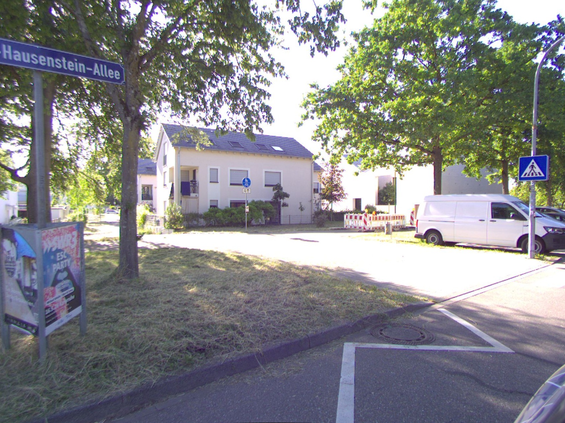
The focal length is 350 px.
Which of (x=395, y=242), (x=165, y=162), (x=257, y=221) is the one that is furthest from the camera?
(x=165, y=162)

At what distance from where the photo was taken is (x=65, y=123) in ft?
60.1

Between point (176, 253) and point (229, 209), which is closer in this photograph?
point (176, 253)

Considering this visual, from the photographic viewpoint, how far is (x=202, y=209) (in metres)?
31.9

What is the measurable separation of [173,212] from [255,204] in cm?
700

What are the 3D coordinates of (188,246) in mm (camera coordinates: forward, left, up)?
(12143, 3284, -1171)

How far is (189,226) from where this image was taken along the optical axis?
29.0 metres

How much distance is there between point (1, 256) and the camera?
3122mm

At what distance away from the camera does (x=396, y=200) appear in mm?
52250

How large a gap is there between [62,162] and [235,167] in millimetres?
16897

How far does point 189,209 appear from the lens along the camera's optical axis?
103 feet

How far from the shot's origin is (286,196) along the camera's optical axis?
36.2 metres

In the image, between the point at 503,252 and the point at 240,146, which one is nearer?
the point at 503,252

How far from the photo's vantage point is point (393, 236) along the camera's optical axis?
16.4m

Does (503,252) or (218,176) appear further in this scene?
(218,176)

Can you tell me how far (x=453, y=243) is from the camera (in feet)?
49.8

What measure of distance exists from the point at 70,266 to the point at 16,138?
12.9 m

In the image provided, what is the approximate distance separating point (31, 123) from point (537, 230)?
1867 centimetres

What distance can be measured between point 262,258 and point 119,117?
5.21m

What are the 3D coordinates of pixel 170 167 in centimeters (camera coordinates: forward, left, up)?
(3307, 1063, 406)

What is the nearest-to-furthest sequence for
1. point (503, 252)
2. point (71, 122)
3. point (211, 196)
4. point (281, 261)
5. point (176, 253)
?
1. point (281, 261)
2. point (176, 253)
3. point (503, 252)
4. point (71, 122)
5. point (211, 196)

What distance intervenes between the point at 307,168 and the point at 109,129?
2303cm

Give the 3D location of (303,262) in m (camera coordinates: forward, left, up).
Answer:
(9.63, -0.58, -1.34)
